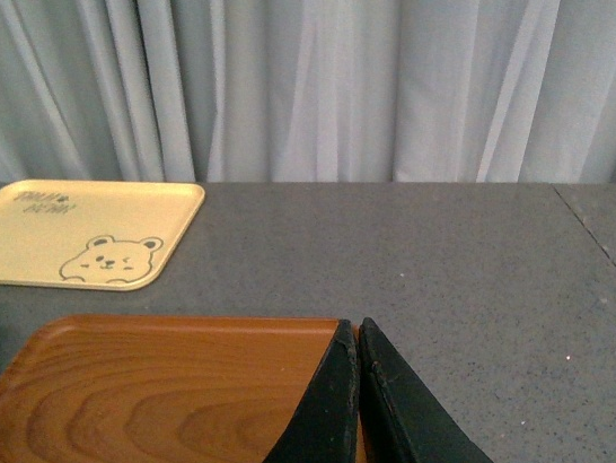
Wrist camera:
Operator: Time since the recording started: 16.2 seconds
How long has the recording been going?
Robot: The recording has been going for 16.2 seconds.
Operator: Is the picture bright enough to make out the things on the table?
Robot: Yes, the scene is evenly lit and the things on the table are easy to make out.
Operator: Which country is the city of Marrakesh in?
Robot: Marrakesh is in Morocco.
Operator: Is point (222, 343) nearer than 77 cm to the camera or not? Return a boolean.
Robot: True
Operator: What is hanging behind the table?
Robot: A pale grey curtain is hanging behind the table.
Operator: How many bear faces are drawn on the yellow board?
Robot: Just one.
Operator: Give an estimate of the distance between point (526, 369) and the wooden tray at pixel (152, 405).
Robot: About 31.4 cm
